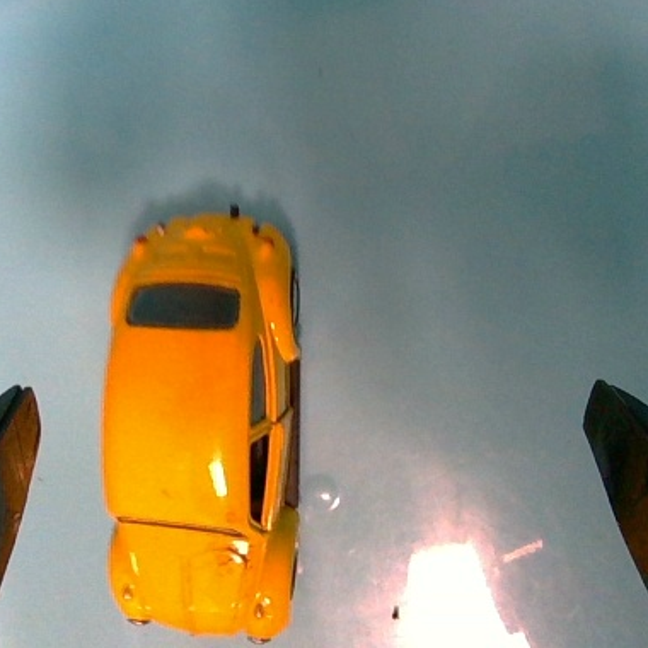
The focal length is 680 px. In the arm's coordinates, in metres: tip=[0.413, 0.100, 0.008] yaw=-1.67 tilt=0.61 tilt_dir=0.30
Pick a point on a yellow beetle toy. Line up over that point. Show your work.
Yellow beetle toy: at (200, 444)
Spot straight below the gripper: (346, 342)
Gap right in the picture ≈ -0.027 m
Gap up in the picture ≈ -0.019 m
Picture right, in the arm's axes = (cos(yaw), sin(yaw)) = (cos(-1.67), sin(-1.67)) = (-0.099, -0.995)
Picture up, in the arm's axes = (-sin(yaw), cos(yaw)) = (0.995, -0.099)
Move = gap right * picture right + gap up * picture up = -0.027 * (-0.099, -0.995) + (-0.019) * (0.995, -0.099) = (-0.016, 0.029) m
Goal = tip + move = (0.413, 0.100) + (-0.016, 0.029) = (0.397, 0.129) m
Distance to move = sqrt((-0.016)^2 + 0.029^2) = 0.033 m
Already lined up (within 0.02 m)? 0.033 >= 0.02, so no
